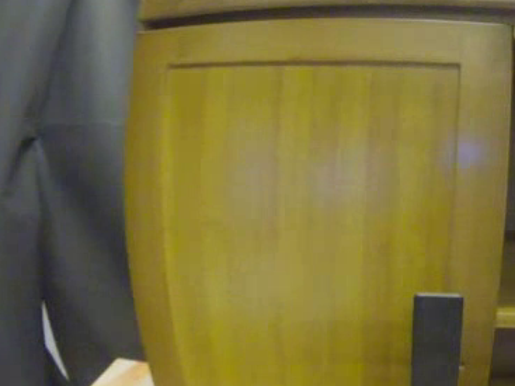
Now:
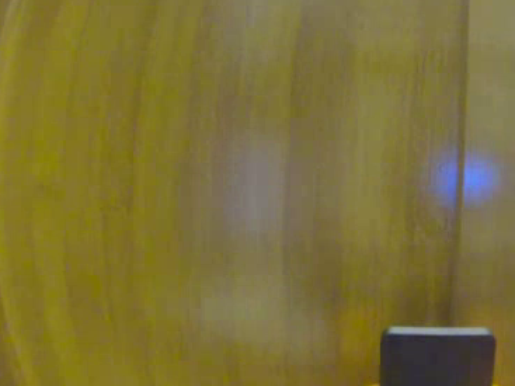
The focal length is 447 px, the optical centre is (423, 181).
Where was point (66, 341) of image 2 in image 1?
[212, 314]
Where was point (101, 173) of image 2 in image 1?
[243, 215]
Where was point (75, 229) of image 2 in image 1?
[225, 247]
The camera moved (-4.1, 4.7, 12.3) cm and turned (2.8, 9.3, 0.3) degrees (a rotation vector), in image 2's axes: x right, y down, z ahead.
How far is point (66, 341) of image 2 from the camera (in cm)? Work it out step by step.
Same point in image 1: (212, 314)
Lens distortion: too large to triangulate
Depth ~ 15.2 cm
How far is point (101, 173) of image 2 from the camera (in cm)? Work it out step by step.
Same point in image 1: (243, 215)
Lens distortion: too large to triangulate
Depth ~ 15.4 cm
